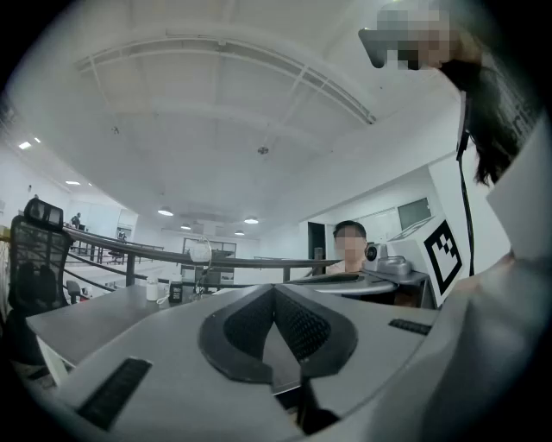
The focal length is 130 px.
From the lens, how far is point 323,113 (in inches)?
81.54

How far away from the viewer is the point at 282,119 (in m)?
2.320

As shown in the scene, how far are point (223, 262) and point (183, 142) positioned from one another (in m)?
3.341

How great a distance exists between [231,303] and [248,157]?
3751 millimetres

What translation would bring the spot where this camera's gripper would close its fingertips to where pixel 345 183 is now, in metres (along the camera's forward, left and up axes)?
(2.489, -1.558, 0.880)

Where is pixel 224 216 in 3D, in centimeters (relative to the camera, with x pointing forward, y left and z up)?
(606.0, 237.2, 23.3)

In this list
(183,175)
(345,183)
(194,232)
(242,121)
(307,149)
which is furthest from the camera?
(194,232)

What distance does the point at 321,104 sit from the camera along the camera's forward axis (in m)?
1.885

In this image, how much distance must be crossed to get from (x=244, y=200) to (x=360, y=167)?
164.57 inches

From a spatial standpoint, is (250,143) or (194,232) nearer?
(250,143)

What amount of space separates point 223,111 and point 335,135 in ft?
8.196

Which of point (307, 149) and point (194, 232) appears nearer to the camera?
point (307, 149)

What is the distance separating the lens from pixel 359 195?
2.351 metres

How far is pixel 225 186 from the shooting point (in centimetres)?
439.5

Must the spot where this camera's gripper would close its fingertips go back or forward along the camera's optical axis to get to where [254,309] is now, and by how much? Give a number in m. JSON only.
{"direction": "back", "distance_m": 0.031}

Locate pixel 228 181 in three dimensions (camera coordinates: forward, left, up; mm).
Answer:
(4169, 1543, 1329)

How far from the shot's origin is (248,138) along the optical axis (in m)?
2.735

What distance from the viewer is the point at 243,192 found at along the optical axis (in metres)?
4.715

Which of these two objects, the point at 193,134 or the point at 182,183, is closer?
the point at 193,134

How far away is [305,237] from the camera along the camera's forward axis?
4477 mm

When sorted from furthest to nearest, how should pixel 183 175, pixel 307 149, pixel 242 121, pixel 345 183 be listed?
1. pixel 183 175
2. pixel 307 149
3. pixel 345 183
4. pixel 242 121

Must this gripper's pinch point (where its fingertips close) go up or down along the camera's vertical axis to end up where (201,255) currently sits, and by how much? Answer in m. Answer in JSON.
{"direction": "down", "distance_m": 0.146}

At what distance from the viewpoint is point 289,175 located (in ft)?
13.285

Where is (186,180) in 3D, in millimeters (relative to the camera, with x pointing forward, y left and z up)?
(3874, 2972, 1375)

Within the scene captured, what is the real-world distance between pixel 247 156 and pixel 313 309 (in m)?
3.751

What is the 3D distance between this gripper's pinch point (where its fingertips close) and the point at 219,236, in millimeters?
6825

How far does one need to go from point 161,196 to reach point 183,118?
12.180 ft
